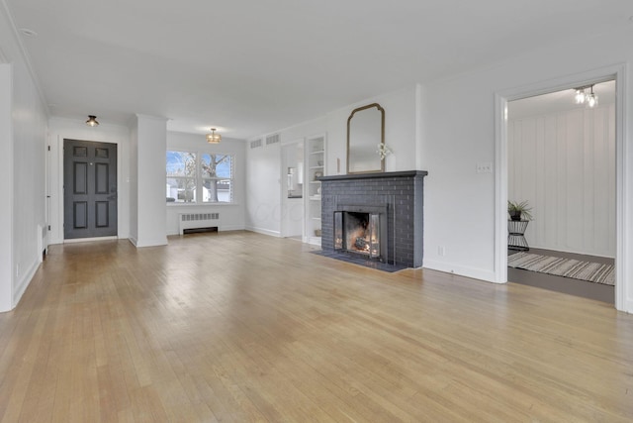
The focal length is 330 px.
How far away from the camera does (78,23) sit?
9.59 ft

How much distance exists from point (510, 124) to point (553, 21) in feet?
12.4

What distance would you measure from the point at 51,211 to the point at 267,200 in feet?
14.5

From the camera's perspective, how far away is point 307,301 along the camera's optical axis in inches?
122

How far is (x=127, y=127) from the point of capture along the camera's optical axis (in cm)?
722

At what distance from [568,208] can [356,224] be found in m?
3.62

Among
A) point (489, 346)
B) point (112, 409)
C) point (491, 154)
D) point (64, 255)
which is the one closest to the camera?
point (112, 409)

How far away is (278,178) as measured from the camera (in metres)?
7.81

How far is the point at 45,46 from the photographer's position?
338 centimetres

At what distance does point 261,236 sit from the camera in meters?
7.90

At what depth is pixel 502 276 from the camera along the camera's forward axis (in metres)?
3.78

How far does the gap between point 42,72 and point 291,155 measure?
4.73m

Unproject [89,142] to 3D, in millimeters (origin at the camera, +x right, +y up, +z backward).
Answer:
(-4805, 1465, -6887)

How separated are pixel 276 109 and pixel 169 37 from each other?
281cm

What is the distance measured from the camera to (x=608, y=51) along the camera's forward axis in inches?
118

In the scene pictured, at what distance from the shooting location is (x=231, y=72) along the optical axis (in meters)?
4.09

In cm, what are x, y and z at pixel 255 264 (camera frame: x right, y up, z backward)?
(-90, -77, -479)

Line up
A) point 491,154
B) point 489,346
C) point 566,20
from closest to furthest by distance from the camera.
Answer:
point 489,346 → point 566,20 → point 491,154

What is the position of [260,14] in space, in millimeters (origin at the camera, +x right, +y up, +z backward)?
(-473, 1667, -2756)

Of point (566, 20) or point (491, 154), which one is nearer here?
point (566, 20)

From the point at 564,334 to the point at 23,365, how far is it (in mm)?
3571

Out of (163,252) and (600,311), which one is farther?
(163,252)

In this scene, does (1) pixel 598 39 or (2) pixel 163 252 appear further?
(2) pixel 163 252
